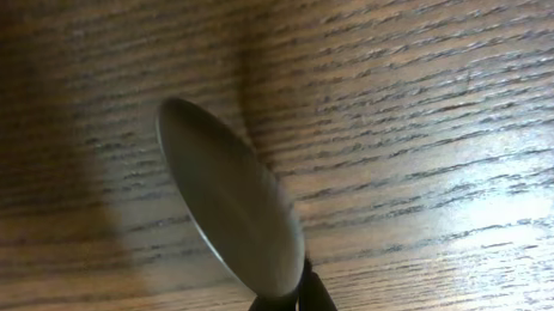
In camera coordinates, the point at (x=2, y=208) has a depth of 93 mm.
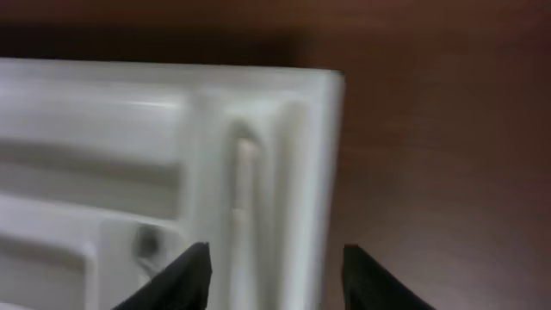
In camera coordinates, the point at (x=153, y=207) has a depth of 225 mm.
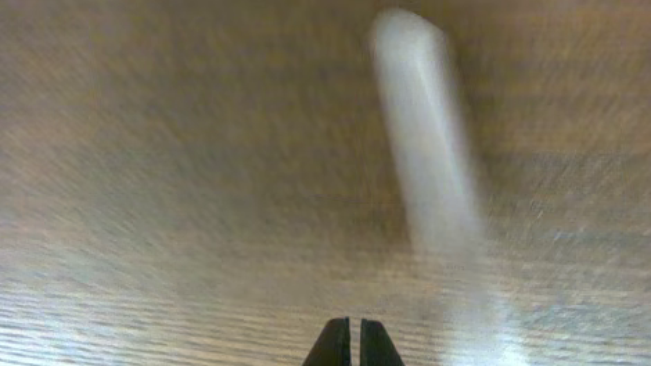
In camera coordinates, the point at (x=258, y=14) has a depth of 134 mm.
